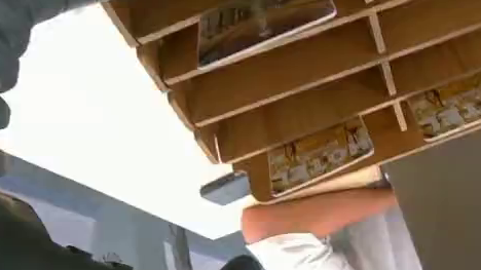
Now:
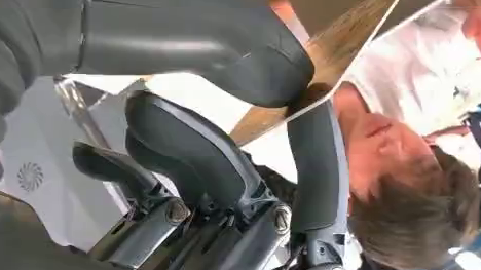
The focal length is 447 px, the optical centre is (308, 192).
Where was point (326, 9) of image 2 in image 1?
out of view
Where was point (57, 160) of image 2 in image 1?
[137, 253]
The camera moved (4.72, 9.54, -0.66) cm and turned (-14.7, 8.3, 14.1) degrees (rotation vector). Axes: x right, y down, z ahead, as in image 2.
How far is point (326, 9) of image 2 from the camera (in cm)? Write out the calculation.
Same point in image 1: out of view, so can't triangulate
Estimated depth ≈ 35.6 cm
